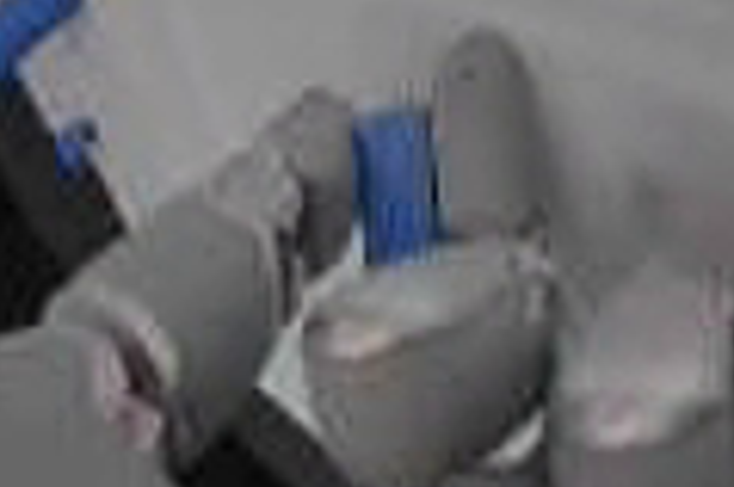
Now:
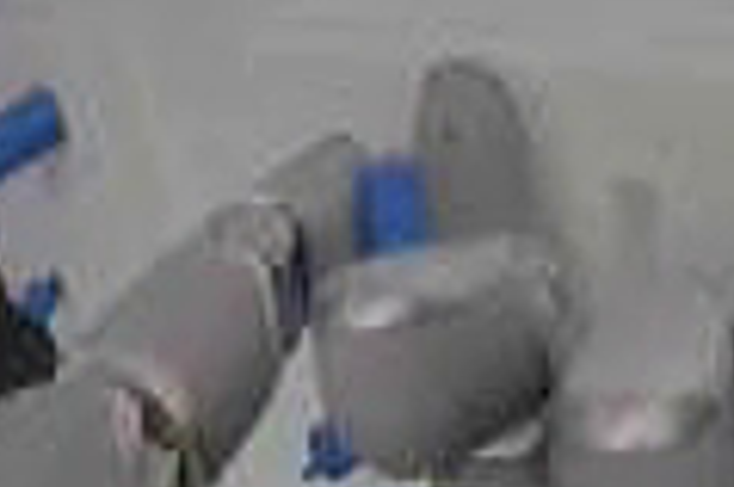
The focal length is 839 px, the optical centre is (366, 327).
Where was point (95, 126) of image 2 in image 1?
[117, 0]
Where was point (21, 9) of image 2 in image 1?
out of view
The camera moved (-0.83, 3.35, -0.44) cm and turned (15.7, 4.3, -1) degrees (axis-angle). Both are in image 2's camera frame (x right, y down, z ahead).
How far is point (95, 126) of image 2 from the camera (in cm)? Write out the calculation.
Match in image 1: (117, 0)
Lens distortion: too large to triangulate
Depth ≈ 23.0 cm
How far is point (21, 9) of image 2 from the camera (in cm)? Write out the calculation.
Match in image 1: out of view, so can't triangulate
Depth ≈ 24.7 cm
